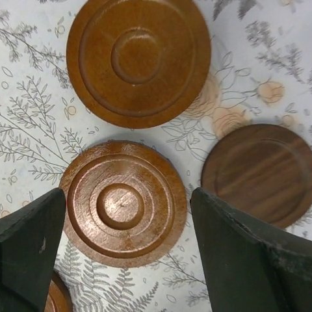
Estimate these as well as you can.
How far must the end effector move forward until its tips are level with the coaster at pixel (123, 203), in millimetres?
43 mm

